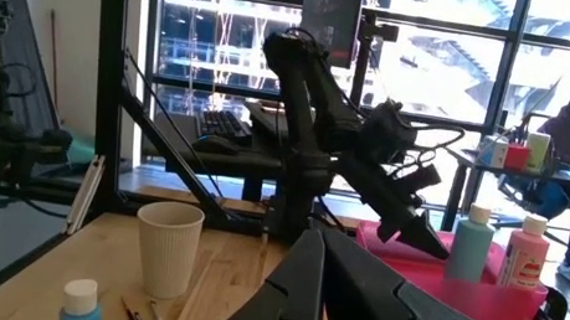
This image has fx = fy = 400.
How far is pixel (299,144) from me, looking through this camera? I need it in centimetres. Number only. 72.2
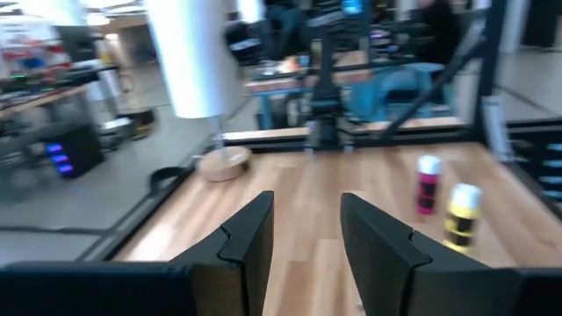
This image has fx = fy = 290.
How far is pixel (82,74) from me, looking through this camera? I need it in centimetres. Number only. 366.5
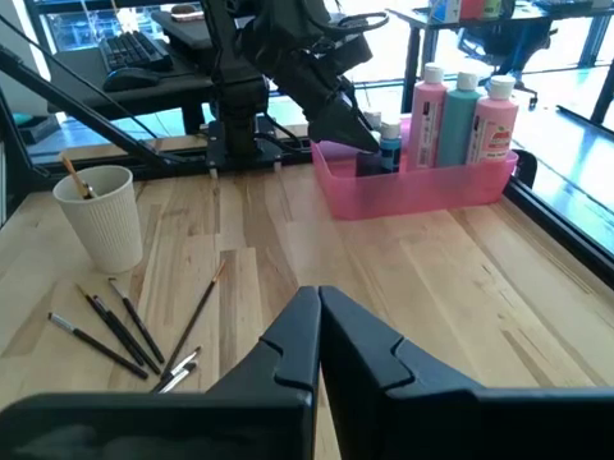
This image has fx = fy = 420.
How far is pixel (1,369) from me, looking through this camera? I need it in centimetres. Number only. 36.8
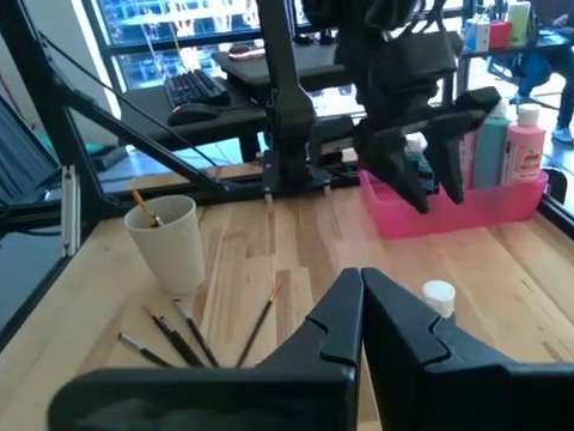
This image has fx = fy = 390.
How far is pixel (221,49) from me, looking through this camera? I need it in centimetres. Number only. 329.0
